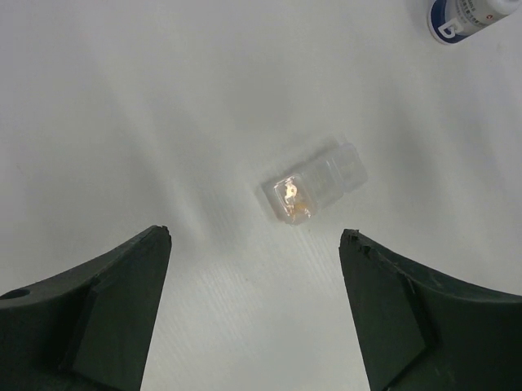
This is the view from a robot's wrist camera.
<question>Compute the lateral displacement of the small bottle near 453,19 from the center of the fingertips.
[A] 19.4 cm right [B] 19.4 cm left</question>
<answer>[A]</answer>
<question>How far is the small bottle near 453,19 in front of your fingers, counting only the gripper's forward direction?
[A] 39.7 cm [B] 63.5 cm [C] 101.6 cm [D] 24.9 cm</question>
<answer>[D]</answer>
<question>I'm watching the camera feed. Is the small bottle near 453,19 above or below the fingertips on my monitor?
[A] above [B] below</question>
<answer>[A]</answer>
